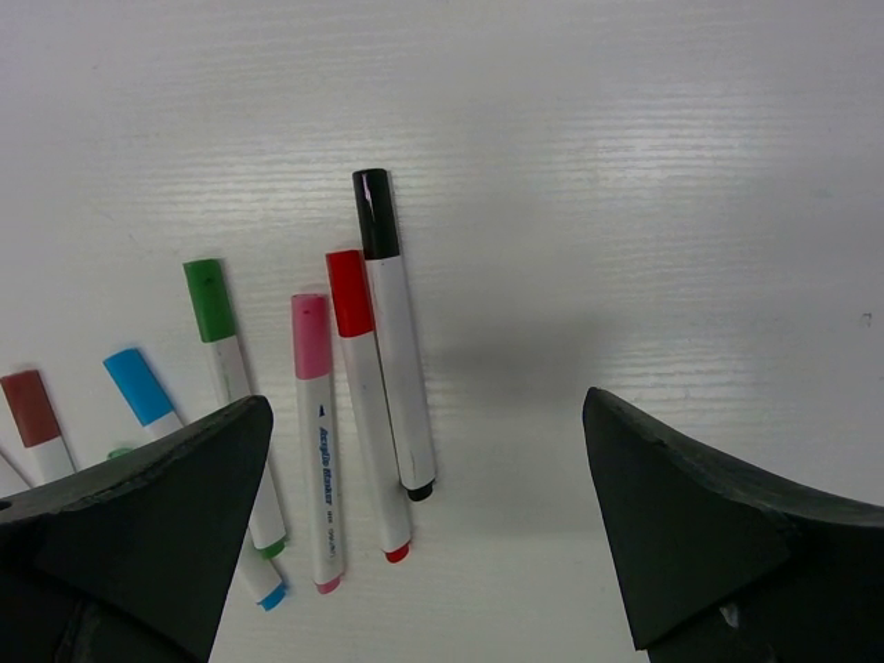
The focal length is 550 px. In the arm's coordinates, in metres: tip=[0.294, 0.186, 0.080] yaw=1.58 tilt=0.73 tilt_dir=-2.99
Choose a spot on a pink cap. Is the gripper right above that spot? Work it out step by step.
Pink cap: at (311, 330)
Spot straight below the gripper: (450, 363)
Gap right in the image ≈ -0.051 m
Gap up in the image ≈ 0.013 m
Image right, in the arm's axes = (cos(yaw), sin(yaw)) = (cos(1.58), sin(1.58)) = (-0.009, 1.000)
Image up, in the arm's axes = (-sin(yaw), cos(yaw)) = (-1.000, -0.009)
Move = gap right × image right + gap up × image up = -0.051 × (-0.009, 1.000) + 0.013 × (-1.000, -0.009) = (-0.013, -0.051) m
Target = tip + move = (0.294, 0.186) + (-0.013, -0.051) = (0.281, 0.135) m
Length of the move = √((-0.013)² + (-0.051)²) = 0.053 m
Lined up (within 0.02 m)? 0.053 ≥ 0.02, so no
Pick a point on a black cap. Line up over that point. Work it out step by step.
Black cap: at (376, 210)
Spot straight below the gripper: (450, 363)
Gap right in the image ≈ -0.024 m
Gap up in the image ≈ 0.056 m
Image right, in the arm's axes = (cos(yaw), sin(yaw)) = (cos(1.58), sin(1.58)) = (-0.009, 1.000)
Image up, in the arm's axes = (-sin(yaw), cos(yaw)) = (-1.000, -0.009)
Move = gap right × image right + gap up × image up = -0.024 × (-0.009, 1.000) + 0.056 × (-1.000, -0.009) = (-0.056, -0.025) m
Target = tip + move = (0.294, 0.186) + (-0.056, -0.025) = (0.238, 0.161) m
Length of the move = √((-0.056)² + (-0.025)²) = 0.061 m
Lined up before moving (within 0.02 m)? 0.061 ≥ 0.02, so no
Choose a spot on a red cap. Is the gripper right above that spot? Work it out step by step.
Red cap: at (346, 265)
Spot straight below the gripper: (450, 363)
Gap right in the image ≈ -0.037 m
Gap up in the image ≈ 0.037 m
Image right, in the arm's axes = (cos(yaw), sin(yaw)) = (cos(1.58), sin(1.58)) = (-0.009, 1.000)
Image up, in the arm's axes = (-sin(yaw), cos(yaw)) = (-1.000, -0.009)
Move = gap right × image right + gap up × image up = -0.037 × (-0.009, 1.000) + 0.037 × (-1.000, -0.009) = (-0.037, -0.037) m
Target = tip + move = (0.294, 0.186) + (-0.037, -0.037) = (0.257, 0.149) m
Length of the move = √((-0.037)² + (-0.037)²) = 0.052 m
Lined up (within 0.02 m)? 0.052 ≥ 0.02, so no
